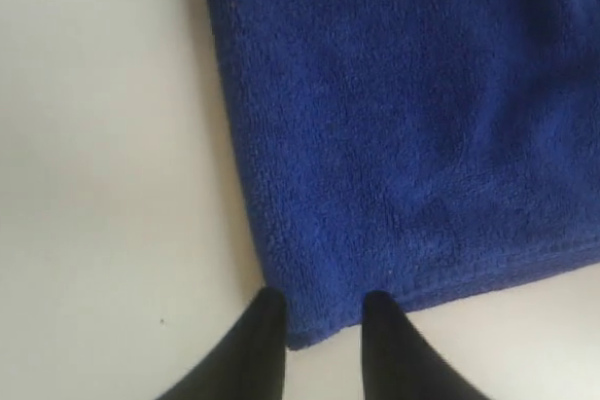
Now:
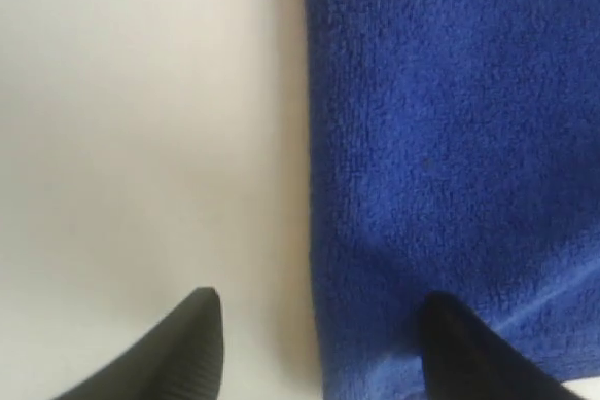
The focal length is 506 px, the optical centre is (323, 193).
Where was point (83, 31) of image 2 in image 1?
out of view
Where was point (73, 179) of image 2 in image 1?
out of view
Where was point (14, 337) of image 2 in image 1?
out of view
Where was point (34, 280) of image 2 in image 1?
out of view
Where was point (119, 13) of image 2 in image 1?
out of view
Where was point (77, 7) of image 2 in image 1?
out of view
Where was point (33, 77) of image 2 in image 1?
out of view
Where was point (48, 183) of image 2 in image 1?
out of view
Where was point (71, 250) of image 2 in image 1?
out of view
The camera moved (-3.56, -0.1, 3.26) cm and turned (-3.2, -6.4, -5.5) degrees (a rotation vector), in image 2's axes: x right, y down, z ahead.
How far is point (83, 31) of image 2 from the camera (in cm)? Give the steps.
Match in image 1: out of view, so can't triangulate
Estimated depth ≈ 12.2 cm
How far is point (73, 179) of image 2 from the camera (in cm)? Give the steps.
Match in image 1: out of view, so can't triangulate
Estimated depth ≈ 12.4 cm
